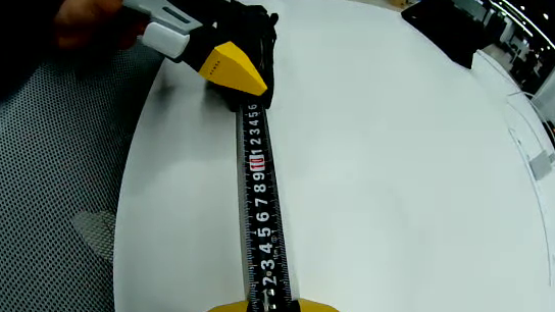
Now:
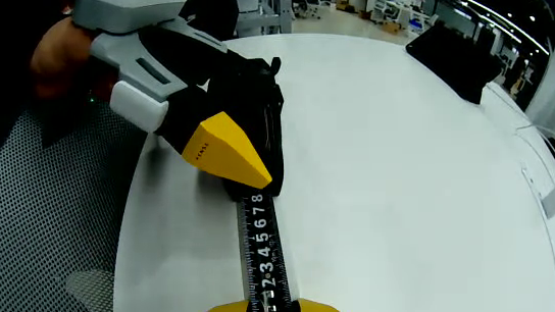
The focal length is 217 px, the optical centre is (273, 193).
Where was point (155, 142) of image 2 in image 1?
[162, 82]
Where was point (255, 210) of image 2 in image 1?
[252, 121]
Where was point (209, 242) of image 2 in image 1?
[211, 148]
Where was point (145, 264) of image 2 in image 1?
[152, 172]
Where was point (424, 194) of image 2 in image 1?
[404, 122]
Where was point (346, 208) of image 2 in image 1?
[330, 123]
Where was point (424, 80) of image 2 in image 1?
[415, 40]
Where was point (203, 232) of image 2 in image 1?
[206, 141]
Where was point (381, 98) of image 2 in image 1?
[369, 48]
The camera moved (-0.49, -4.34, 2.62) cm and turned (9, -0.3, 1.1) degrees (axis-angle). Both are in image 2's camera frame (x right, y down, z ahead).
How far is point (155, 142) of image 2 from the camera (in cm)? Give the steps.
In image 1: (162, 82)
Lens distortion: too large to triangulate
Estimated depth ≈ 20.6 cm
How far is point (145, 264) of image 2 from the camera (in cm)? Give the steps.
In image 1: (152, 172)
Lens distortion: too large to triangulate
Estimated depth ≈ 13.6 cm
